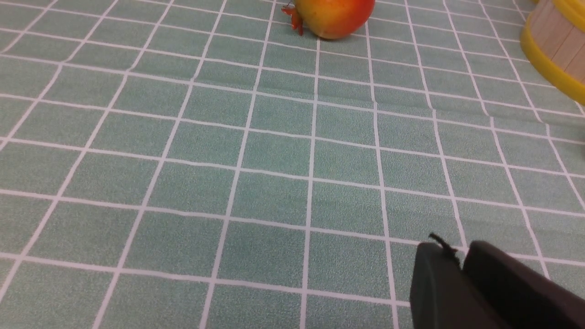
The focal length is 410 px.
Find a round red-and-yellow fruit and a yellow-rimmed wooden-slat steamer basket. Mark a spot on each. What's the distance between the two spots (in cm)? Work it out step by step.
Round red-and-yellow fruit: at (334, 17), depth ≈ 36.5 cm
Yellow-rimmed wooden-slat steamer basket: at (553, 32), depth ≈ 40.1 cm
Gap in the image plane ≈ 21.6 cm
Depth gap = 40.1 - 36.5 = 3.6 cm
Distance = √(gap in the image plane² + depth gap²) = √(21.6² + 3.6²) = 21.9 cm
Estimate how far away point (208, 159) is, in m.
0.27
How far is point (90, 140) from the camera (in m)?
0.27
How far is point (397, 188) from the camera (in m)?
0.28
